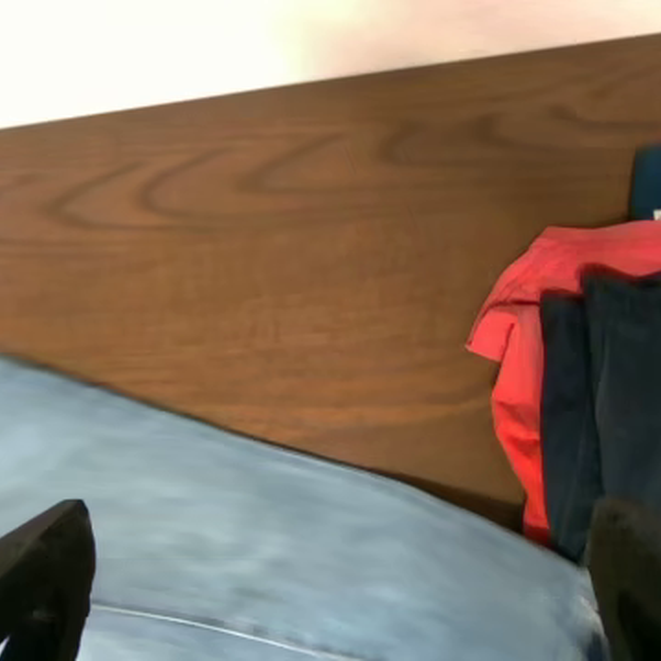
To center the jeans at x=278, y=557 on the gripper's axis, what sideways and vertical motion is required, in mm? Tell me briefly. Go 49 mm left and 302 mm down.
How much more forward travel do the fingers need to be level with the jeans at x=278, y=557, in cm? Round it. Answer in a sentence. The gripper's remaining advance to be level with the jeans at x=278, y=557 is 29 cm.
